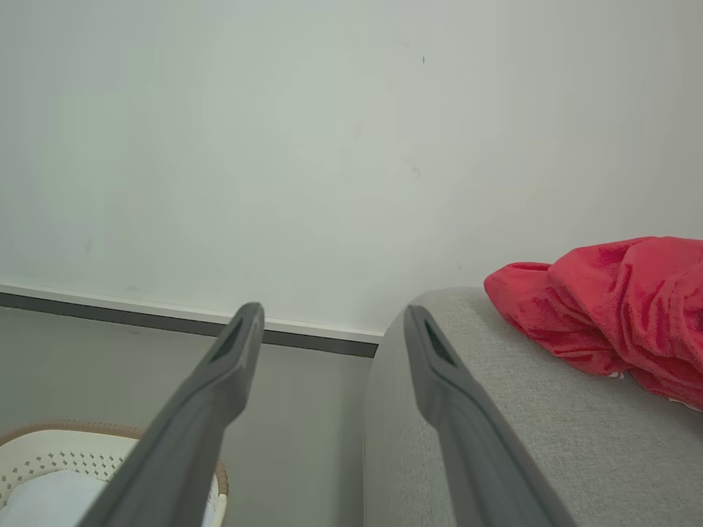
Now determine: the spot at (211, 301) or the spot at (376, 430), which is farther from the camera?
The spot at (211, 301)
i need the depth for the spot at (598, 469)
[cm] No need to be exact.
Roughly 22 centimetres
What is the depth value of the spot at (131, 391)? [cm] No need to be exact.
Roughly 64 centimetres
